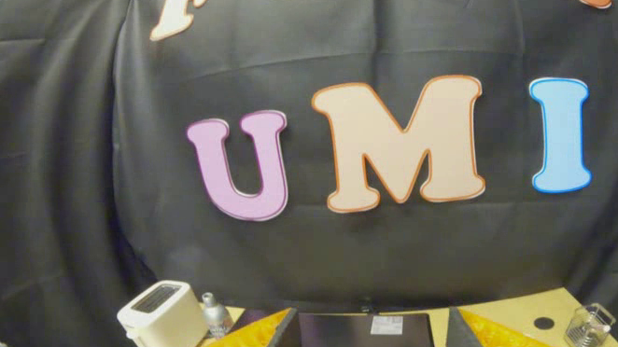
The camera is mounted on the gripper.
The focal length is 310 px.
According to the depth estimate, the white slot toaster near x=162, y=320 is 547 millimeters from the camera.
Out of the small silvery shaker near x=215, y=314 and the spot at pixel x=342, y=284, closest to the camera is the small silvery shaker near x=215, y=314.
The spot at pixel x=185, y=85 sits 763 millimeters from the camera.
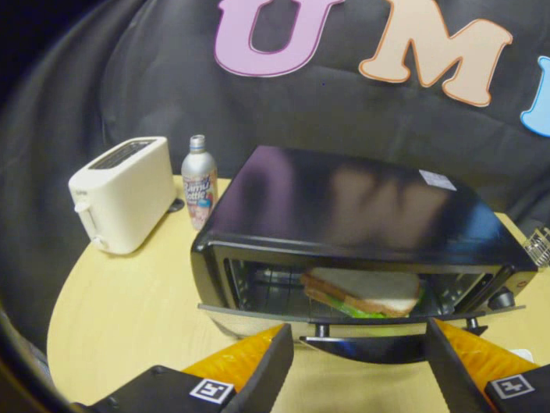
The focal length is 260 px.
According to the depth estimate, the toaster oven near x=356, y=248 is 179 millimeters from the camera.
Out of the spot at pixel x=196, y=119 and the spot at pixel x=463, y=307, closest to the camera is the spot at pixel x=463, y=307.
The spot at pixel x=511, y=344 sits 224 millimeters from the camera.
